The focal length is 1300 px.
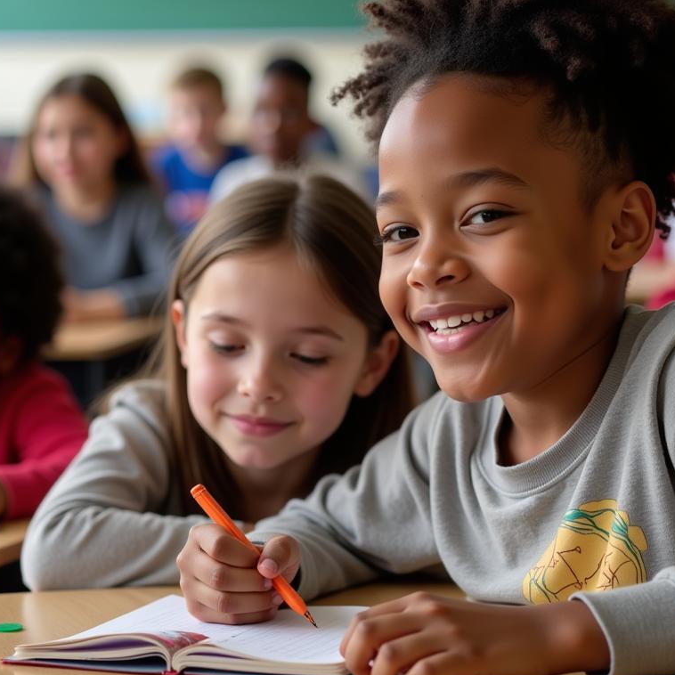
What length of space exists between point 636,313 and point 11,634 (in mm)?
648

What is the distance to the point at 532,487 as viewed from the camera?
4.02 feet

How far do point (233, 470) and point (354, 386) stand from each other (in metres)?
0.21

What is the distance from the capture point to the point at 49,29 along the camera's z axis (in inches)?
277

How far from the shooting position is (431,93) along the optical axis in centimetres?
118

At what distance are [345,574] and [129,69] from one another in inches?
241

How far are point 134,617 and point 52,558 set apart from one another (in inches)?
10.9

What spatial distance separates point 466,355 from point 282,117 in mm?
4144

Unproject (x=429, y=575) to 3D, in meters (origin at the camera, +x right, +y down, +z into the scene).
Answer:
(0.10, 0.26, 1.43)

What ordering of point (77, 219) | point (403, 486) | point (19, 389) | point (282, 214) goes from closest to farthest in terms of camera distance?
point (403, 486)
point (282, 214)
point (19, 389)
point (77, 219)

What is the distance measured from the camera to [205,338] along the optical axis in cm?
158

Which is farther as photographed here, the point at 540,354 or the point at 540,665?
the point at 540,354

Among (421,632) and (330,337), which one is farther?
(330,337)

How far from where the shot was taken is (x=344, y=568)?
137cm

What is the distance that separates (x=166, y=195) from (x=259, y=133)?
1.57 ft

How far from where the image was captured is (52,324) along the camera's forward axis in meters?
2.21

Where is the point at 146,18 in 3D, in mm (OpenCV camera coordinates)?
(-1056, -1766, 7095)

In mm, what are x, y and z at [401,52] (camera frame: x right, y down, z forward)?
(63, -283, 1277)

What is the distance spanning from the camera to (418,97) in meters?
1.19

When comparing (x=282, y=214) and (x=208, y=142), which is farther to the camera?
(x=208, y=142)

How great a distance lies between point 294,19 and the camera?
280 inches

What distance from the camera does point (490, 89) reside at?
3.79 ft

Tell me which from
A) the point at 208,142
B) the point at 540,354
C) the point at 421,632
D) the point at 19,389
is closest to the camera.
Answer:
the point at 421,632
